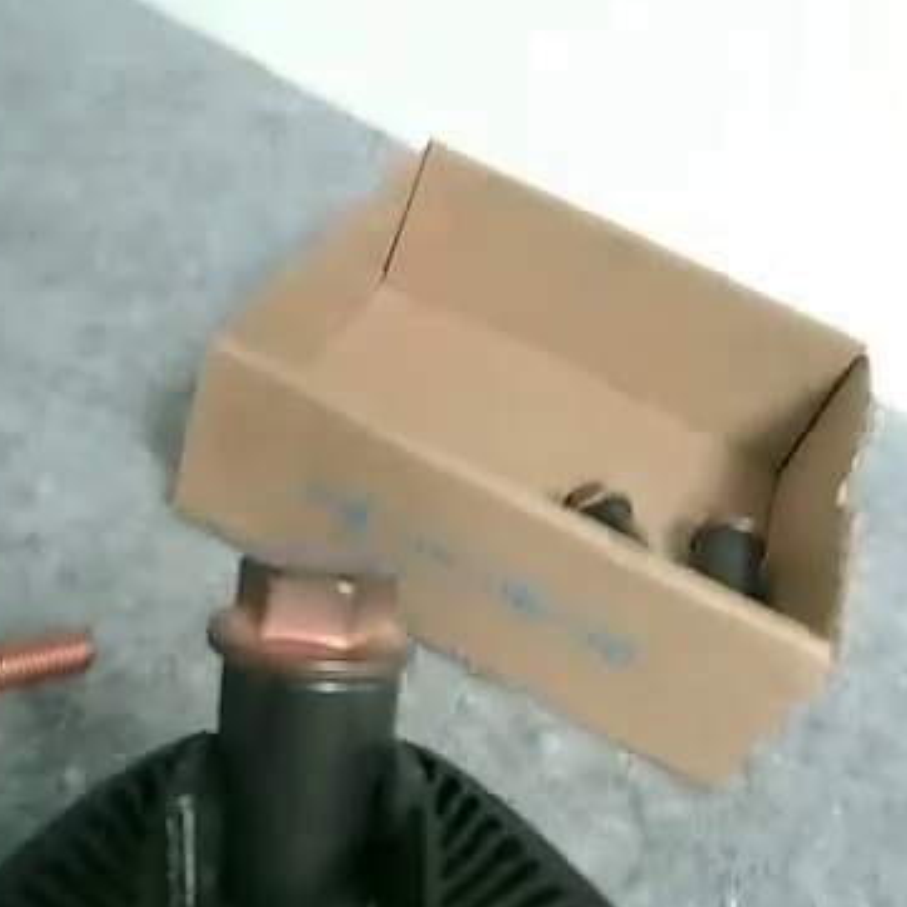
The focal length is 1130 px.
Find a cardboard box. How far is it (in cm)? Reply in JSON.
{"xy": [481, 350], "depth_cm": 37.2}
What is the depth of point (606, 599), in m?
0.245
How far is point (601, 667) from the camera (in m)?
0.257
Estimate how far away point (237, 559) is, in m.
0.278
